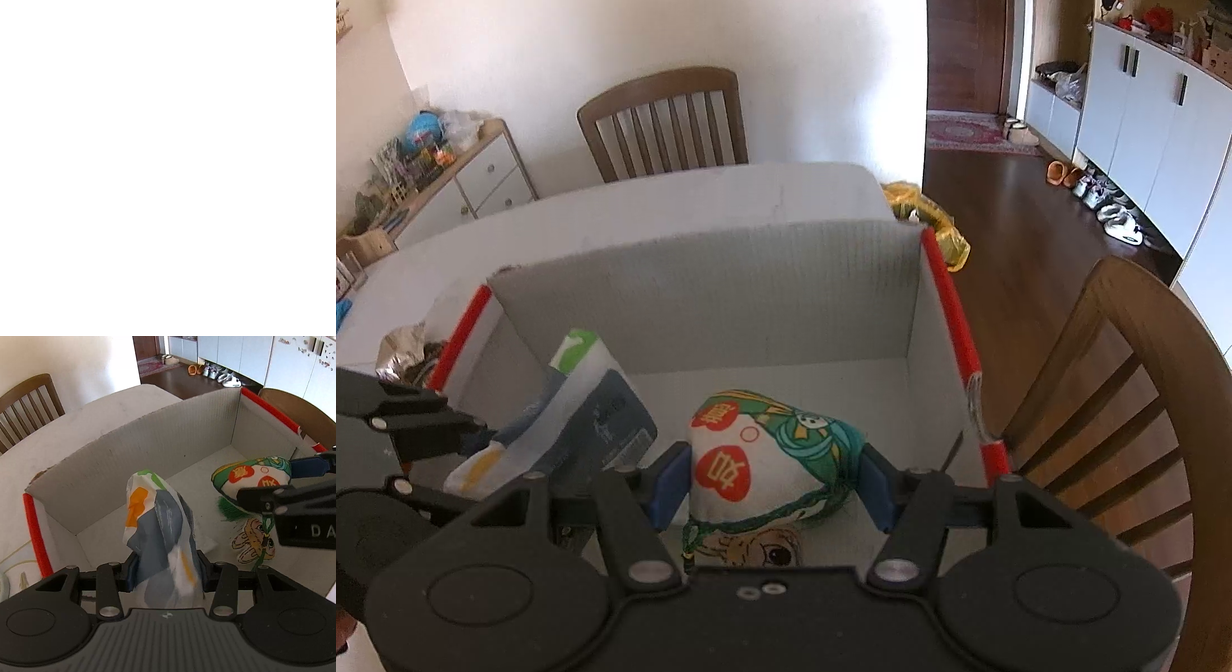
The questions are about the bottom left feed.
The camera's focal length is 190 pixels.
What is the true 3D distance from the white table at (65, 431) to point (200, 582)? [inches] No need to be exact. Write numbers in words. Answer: sixteen inches
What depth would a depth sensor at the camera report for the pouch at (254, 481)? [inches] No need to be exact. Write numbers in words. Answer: six inches
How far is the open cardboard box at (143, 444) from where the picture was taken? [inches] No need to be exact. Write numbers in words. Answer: eight inches
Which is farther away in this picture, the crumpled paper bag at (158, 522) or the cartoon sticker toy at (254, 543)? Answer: the cartoon sticker toy
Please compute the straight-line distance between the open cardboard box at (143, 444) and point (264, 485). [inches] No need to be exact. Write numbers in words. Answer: five inches
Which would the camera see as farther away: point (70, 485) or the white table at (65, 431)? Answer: the white table at (65, 431)
